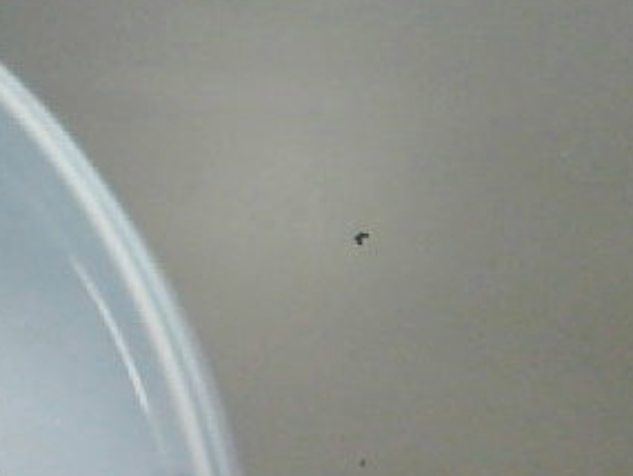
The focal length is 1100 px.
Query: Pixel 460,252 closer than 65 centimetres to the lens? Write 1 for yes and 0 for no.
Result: 0
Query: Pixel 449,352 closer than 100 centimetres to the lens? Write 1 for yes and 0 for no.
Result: 0
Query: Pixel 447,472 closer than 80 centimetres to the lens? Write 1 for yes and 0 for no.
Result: 0
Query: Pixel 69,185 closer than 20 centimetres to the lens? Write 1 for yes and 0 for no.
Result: 1
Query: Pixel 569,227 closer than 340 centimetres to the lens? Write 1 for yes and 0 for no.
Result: 1
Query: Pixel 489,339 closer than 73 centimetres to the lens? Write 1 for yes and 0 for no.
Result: 0
